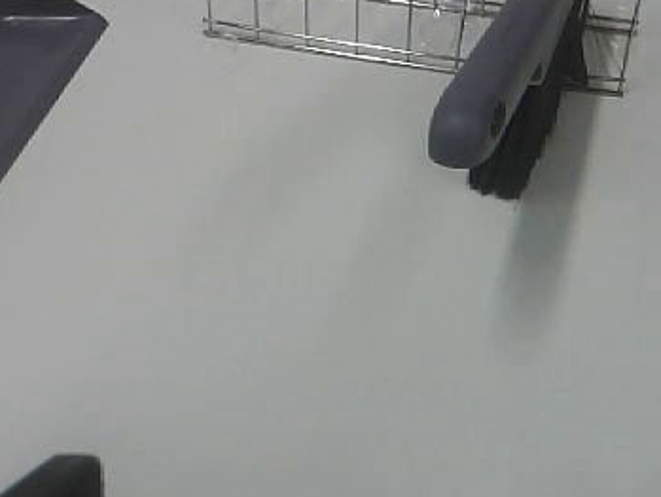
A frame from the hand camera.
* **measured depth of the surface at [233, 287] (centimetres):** 50.7
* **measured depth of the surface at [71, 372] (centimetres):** 46.7
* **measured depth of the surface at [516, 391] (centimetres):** 45.4
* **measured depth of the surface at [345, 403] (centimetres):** 45.0
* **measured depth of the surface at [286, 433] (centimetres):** 43.8
